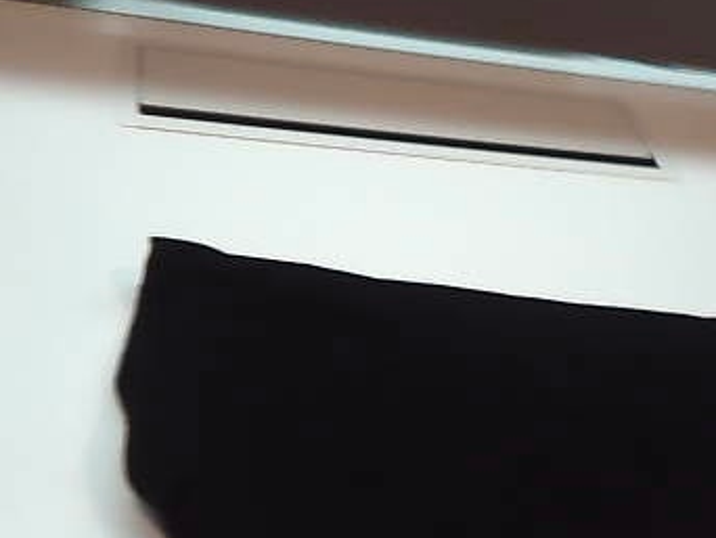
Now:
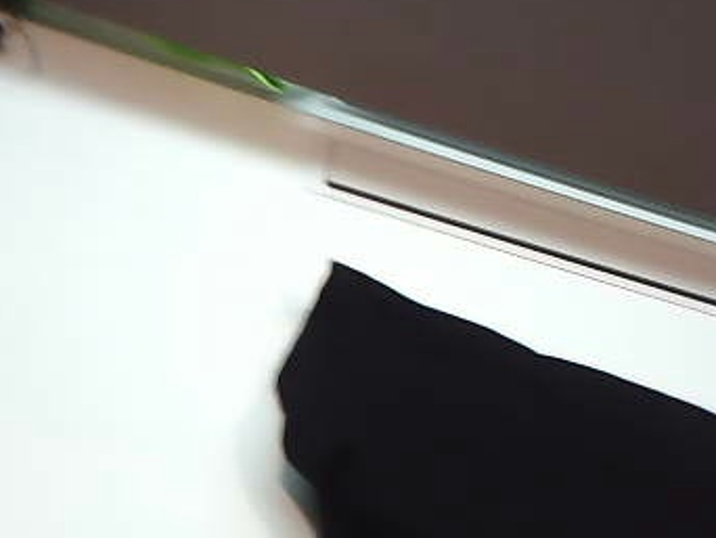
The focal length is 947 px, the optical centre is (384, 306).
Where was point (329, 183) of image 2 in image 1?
[142, 108]
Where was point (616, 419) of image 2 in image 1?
[455, 337]
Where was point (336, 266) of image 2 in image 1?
[156, 242]
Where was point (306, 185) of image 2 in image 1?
[117, 118]
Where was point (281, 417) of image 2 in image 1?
[124, 428]
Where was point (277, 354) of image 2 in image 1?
[113, 349]
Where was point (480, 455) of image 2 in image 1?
[325, 423]
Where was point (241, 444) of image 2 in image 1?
[92, 472]
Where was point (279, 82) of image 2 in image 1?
out of view
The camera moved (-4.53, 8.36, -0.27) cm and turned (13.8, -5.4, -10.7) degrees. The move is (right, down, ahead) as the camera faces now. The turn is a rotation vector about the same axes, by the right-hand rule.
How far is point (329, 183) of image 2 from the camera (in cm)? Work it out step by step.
Same point in image 1: (142, 108)
Lens distortion: small
Without the rotation = (142, 108) rotated by (-13.8, 5.4, 10.7) degrees = (258, 308)
Disparity in y = 308 - 183 = 125 px
Pixels from centre = 308 - 306 = 2 px
Depth = (focal length · move down - pixels from centre · move ahead) / disparity = (947 · 8.36 - 2 · (-0.27)) / 125 = (7916.92 - (-0.54)) / 125 = 7917.46 / 125 = 63.3 cm
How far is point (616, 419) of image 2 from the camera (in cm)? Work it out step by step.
Same point in image 1: (455, 337)
Lens distortion: small
Without the rotation = (455, 337) rotated by (-13.8, 5.4, 10.7) degrees = (521, 595)
Disparity in y = 595 - 419 = 176 px
Pixels from centre = 595 - 306 = 289 px
Depth = (focal length · move down - pixels from centre · move ahead) / disparity = (947 · 8.36 - 289 · (-0.27)) / 176 = (7916.92 - (-78.03)) / 176 = 7994.95 / 176 = 45.4 cm
